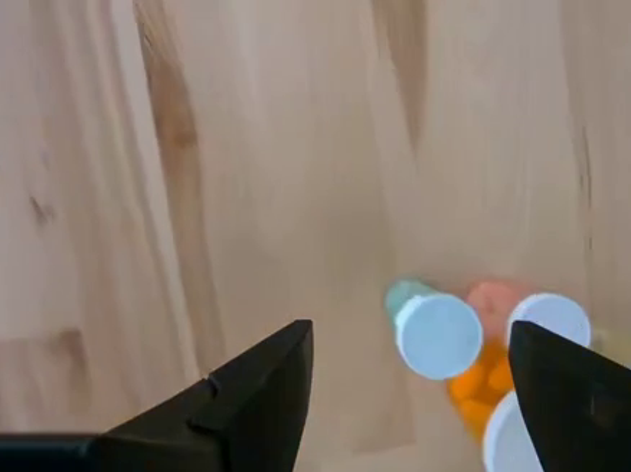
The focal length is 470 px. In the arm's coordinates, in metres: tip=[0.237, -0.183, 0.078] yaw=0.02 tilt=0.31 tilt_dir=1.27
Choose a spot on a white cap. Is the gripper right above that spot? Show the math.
White cap: pixel (440, 330)
Spot straight below the gripper: (379, 294)
Gap right in the image ≈ 0.015 m
Gap up in the image ≈ -0.006 m
Image right, in the arm's axes = (cos(yaw), sin(yaw)) = (cos(0.02), sin(0.02)) = (1.000, 0.020)
Image up, in the arm's axes = (-sin(yaw), cos(yaw)) = (-0.020, 1.000)
Move = gap right × image right + gap up × image up = 0.015 × (1.000, 0.020) + (-0.006) × (-0.020, 1.000) = (0.015, -0.006) m
Goal = tip + move = (0.237, -0.183) + (0.015, -0.006) = (0.252, -0.189) m
Distance to move = √(0.015² + (-0.006)²) = 0.016 m
Lined up (within 0.02 m)? 0.016 < 0.02, so yes
